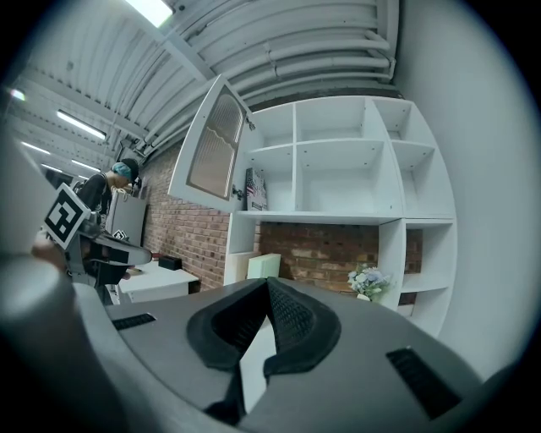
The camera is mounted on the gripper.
I want to know how far point column 151, row 228 is from the camera.
A: 206.3 centimeters
B: 147.1 centimeters
Answer: B
I want to know how far point column 182, row 128 is from the camera.
A: 135.6 centimeters
B: 277.2 centimeters
Answer: A
I want to know how far point column 201, row 195 is from the camera.
A: 19.8 centimeters
B: 41.6 centimeters
Answer: B
I want to know how far point column 336, row 158 is from the camera.
A: 31.1 centimeters
B: 56.9 centimeters
C: 104.1 centimeters
Answer: B
I want to know how far point column 199, row 147 is from the camera.
A: 80.7 centimeters
B: 167.4 centimeters
C: 347.4 centimeters
D: 38.9 centimeters
Answer: D
I want to know how far point column 205, row 151 is from the camera.
A: 41.5 centimeters
B: 66.1 centimeters
Answer: A
What's the distance to point column 337, row 189 from the camera position?
A: 15.6 centimeters
B: 31.7 centimeters
C: 64.6 centimeters
Answer: C
In three-dimensional space, how far apart are point column 201, row 195 and point column 151, row 228?
A: 122.2 centimeters
B: 184.5 centimeters
C: 80.9 centimeters
D: 278.5 centimeters
Answer: B
